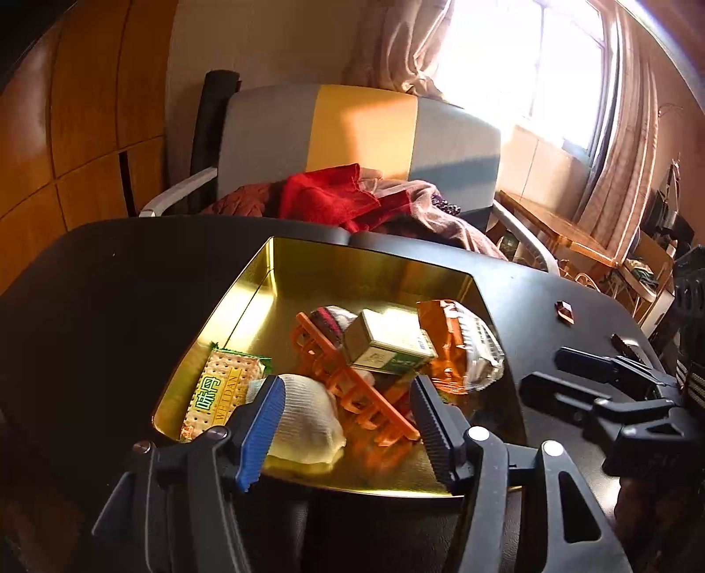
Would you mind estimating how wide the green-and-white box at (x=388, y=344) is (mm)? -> about 39 mm
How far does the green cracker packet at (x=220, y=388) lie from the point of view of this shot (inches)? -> about 7.8 in
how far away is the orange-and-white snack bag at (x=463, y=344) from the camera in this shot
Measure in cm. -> about 21.5 cm
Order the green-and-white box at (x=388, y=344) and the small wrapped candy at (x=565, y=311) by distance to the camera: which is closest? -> the green-and-white box
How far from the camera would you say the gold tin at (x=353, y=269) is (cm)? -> about 35.0 cm
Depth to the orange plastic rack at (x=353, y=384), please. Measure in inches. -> about 7.1 in
